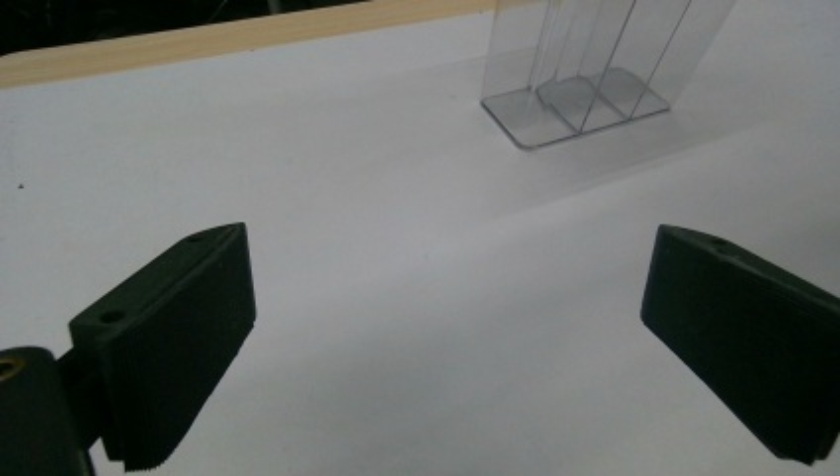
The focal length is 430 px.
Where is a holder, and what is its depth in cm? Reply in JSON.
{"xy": [593, 60], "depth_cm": 23.3}
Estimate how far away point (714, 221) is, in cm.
23.9
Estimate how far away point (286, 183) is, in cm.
24.5
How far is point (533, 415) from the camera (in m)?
0.171
